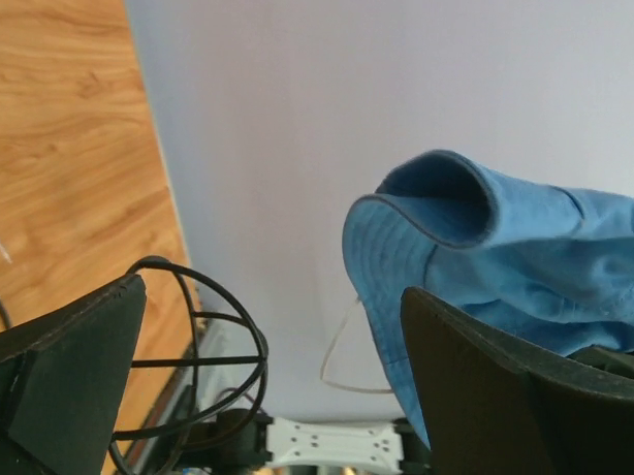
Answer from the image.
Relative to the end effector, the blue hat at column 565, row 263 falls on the right.
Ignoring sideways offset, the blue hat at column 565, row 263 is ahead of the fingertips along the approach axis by 45 mm.
